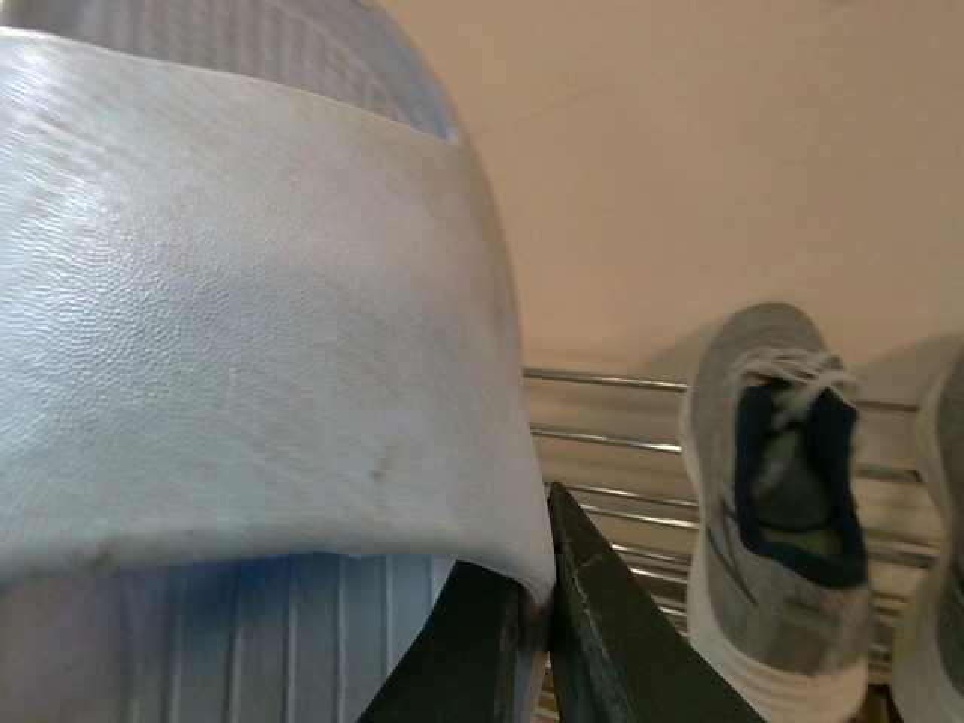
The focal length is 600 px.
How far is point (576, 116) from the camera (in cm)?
36.2
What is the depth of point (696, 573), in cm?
31.5
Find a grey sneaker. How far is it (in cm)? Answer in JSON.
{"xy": [777, 595], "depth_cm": 24.3}
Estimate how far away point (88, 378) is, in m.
0.056
